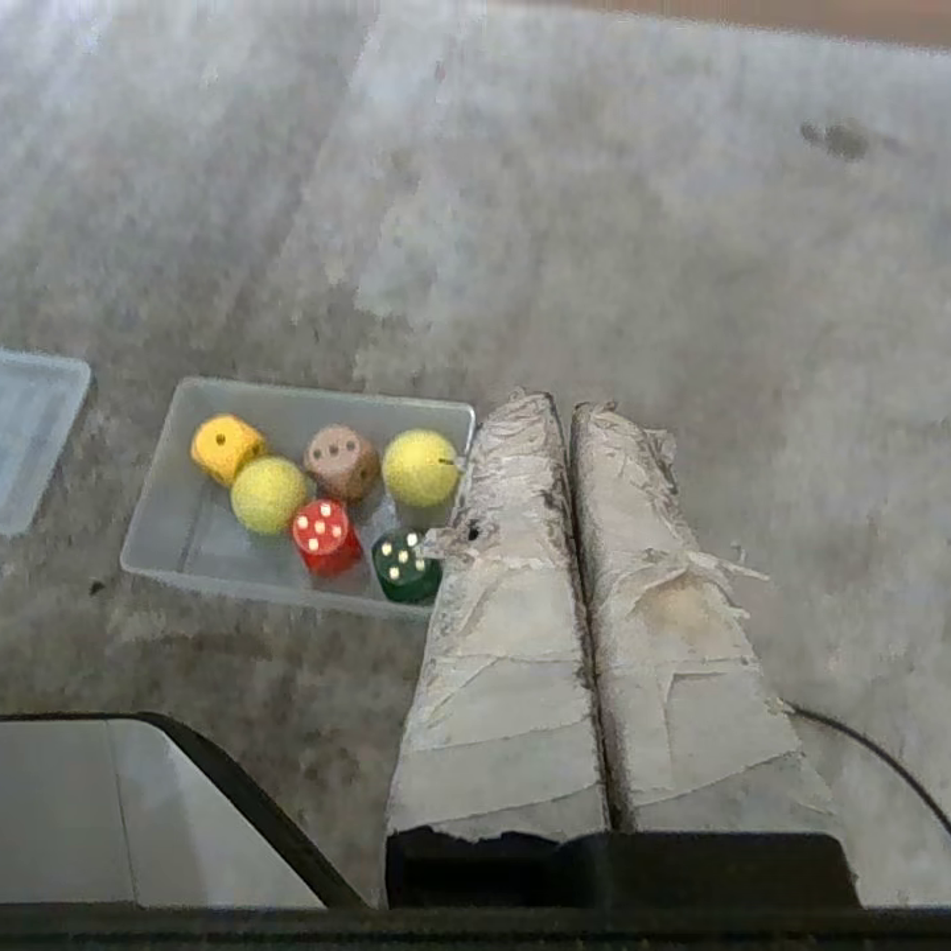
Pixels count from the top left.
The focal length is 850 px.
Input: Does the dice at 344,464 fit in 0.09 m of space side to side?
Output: Yes
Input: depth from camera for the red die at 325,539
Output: About 702 mm from the camera.
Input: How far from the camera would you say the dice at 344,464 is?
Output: Maybe 728 mm.
